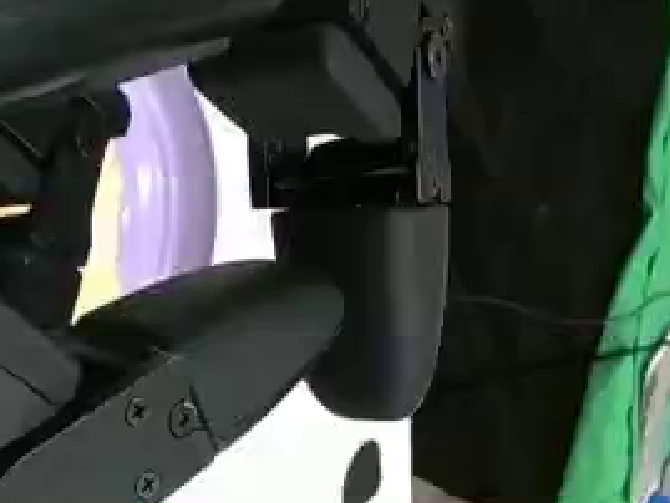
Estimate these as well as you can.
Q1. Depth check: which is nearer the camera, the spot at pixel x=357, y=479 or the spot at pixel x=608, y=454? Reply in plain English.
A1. The closer one is the spot at pixel x=357, y=479.

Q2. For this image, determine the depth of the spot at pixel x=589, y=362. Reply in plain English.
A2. About 39.2 inches.

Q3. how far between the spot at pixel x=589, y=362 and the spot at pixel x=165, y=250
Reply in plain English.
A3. They're about 25.5 inches apart.

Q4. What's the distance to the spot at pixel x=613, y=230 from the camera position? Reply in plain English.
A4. Approximately 37.3 inches.

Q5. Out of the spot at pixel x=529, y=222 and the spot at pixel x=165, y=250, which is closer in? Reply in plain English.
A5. The spot at pixel x=165, y=250 is closer.

